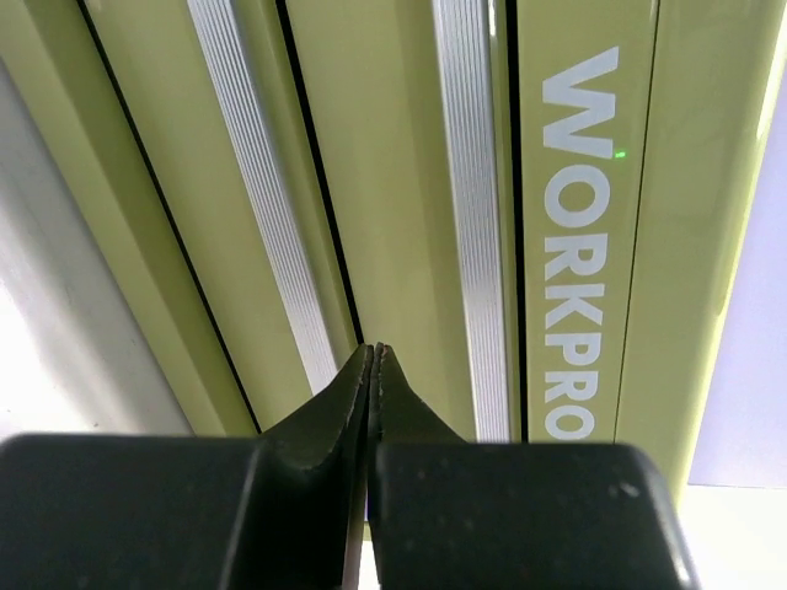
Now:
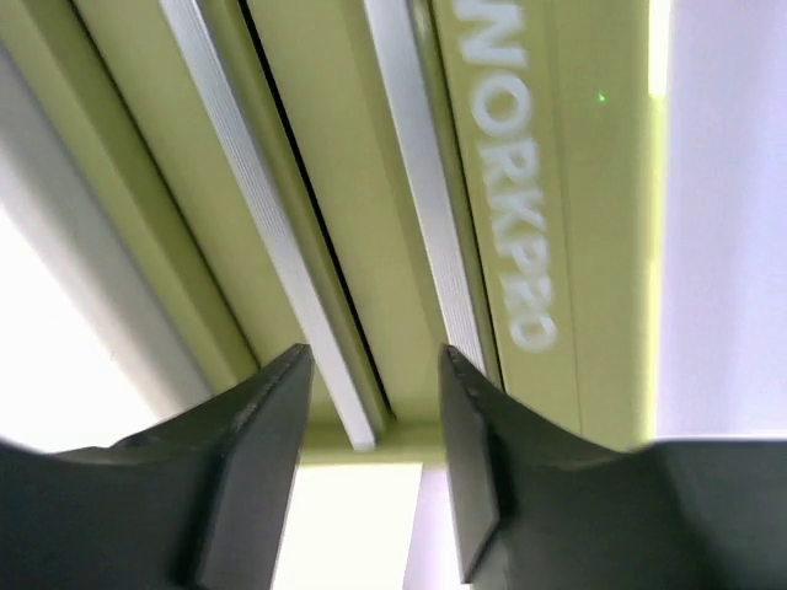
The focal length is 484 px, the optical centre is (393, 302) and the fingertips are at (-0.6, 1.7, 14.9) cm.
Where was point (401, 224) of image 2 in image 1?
[437, 305]
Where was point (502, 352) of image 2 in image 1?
[532, 440]
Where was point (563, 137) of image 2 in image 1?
[639, 235]
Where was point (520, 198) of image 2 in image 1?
[580, 291]
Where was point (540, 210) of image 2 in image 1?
[600, 305]
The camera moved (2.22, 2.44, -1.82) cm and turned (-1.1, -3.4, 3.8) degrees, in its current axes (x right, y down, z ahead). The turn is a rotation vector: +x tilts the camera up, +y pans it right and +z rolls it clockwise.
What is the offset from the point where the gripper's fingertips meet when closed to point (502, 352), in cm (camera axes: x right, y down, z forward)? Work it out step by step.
Same point in image 1: (532, 440)
Lens distortion: small
Without the rotation = (532, 440) rotated by (1.1, 3.4, -3.8) degrees = (572, 422)
Parallax in x = 572 - 502 = 70 px
Pixels from centre = 572 - 393 = 179 px
Depth = (focal length * move right - pixels from centre * move ahead) / parallax = (484 * 2.22 - 179 * (-1.82)) / 70 = (1074.48 - (-325.78)) / 70 = 1400.26 / 70 = 20.0 cm
Right of the camera = (x - centre x) * depth / focal length = (502 - 393) * 20.0 / 484 = 4.5 cm
Down from the camera = (y - centre y) * depth / focal length = (352 - 302) * 20.0 / 484 = 2.1 cm
Offset = (right, down, depth) - fingertips = (4.5, 2.1, 20.0) - (-0.6, 1.7, 14.9) = (5.1, 0.4, 5.1) cm
If I closed now, would that point be between the fingertips? no
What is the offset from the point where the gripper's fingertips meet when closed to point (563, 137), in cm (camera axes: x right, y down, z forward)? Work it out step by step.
Same point in image 1: (639, 235)
Lens distortion: small
Without the rotation = (639, 235) rotated by (1.1, 3.4, -3.8) degrees = (672, 205)
Parallax in x = 672 - 563 = 109 px
Pixels from centre = 672 - 393 = 279 px
Depth = (focal length * move right - pixels from centre * move ahead) / parallax = (484 * 2.22 - 279 * (-1.82)) / 109 = (1074.48 - (-507.78)) / 109 = 1582.26 / 109 = 14.5 cm
Right of the camera = (x - centre x) * depth / focal length = (563 - 393) * 14.5 / 484 = 5.1 cm
Down from the camera = (y - centre y) * depth / focal length = (137 - 302) * 14.5 / 484 = -4.9 cm
Offset = (right, down, depth) - fingertips = (5.1, -4.9, 14.5) - (-0.6, 1.7, 14.9) = (5.7, -6.6, -0.4) cm
If I closed now, would that point be between the fingertips? no
